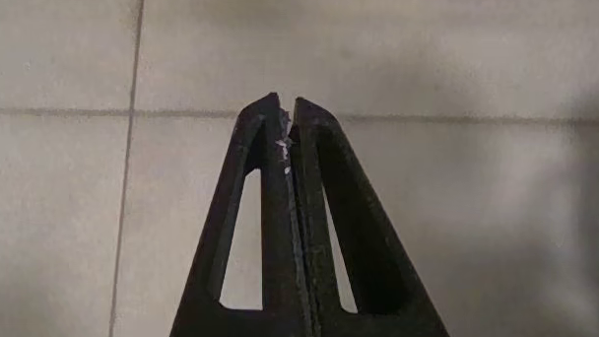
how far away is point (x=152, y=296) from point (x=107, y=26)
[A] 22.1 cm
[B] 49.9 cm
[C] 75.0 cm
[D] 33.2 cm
D
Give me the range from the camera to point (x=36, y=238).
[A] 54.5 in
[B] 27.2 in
B
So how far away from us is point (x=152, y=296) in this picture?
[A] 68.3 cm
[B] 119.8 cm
A
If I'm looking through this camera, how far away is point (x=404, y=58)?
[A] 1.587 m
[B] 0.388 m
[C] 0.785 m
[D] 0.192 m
C
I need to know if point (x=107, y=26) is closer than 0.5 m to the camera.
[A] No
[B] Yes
A
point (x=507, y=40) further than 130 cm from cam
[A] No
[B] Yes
A
